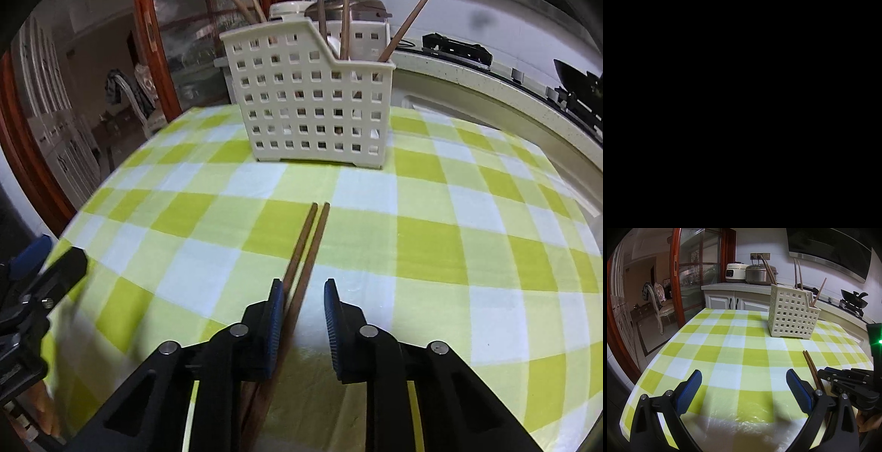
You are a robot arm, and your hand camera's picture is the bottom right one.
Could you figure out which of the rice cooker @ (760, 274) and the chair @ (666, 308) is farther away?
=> Of the pair the rice cooker @ (760, 274) and the chair @ (666, 308), the one farther out is the chair.
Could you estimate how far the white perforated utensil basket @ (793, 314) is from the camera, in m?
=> In camera coordinates, the white perforated utensil basket @ (793, 314) has a depth of 0.258 meters.
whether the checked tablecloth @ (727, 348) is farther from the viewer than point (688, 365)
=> yes
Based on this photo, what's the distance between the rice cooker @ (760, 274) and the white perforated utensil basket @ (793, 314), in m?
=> Measured point to point, the rice cooker @ (760, 274) and the white perforated utensil basket @ (793, 314) are 0.707 meters apart.
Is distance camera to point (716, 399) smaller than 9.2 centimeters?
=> no
